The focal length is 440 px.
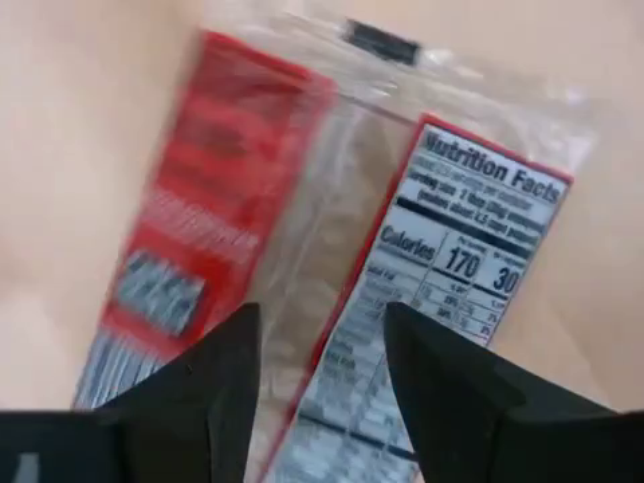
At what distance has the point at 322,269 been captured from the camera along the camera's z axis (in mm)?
124

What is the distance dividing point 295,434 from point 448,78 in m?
0.109

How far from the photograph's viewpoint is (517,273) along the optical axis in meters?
0.120

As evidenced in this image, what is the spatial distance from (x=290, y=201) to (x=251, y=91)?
0.032m

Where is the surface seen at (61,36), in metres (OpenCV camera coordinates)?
(-0.080, -0.063, 0.127)

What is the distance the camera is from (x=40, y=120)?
0.426 feet

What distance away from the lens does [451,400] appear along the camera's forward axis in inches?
2.92

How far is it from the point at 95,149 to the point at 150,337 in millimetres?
60

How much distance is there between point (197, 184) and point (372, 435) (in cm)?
8.8

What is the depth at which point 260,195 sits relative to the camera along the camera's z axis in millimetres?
121

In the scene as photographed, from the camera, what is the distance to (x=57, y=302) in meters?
0.136

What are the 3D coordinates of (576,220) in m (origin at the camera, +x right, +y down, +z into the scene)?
(0.066, -0.005, 0.118)

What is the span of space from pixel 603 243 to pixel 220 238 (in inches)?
3.99

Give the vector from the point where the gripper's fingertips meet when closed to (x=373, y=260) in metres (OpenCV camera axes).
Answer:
(0.013, -0.014, 0.013)

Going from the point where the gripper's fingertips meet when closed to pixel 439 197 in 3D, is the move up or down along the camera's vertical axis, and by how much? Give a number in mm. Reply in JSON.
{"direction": "up", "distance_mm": 31}

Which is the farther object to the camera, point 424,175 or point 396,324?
point 424,175

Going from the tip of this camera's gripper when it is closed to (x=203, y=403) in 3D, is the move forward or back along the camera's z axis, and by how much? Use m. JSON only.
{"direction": "back", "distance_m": 0.052}

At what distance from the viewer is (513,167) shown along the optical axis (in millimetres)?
117

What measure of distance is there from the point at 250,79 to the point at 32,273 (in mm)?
95

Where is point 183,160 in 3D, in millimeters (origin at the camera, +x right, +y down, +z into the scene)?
(-40, -23, 121)

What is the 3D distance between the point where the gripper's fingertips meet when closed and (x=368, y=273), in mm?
21

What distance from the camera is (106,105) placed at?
0.127 metres

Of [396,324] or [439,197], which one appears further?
[439,197]

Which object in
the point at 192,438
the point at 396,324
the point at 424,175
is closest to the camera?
the point at 192,438

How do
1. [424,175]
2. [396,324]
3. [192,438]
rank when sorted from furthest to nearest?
[424,175], [396,324], [192,438]

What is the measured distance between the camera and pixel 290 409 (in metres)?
0.128

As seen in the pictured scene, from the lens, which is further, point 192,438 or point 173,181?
point 173,181
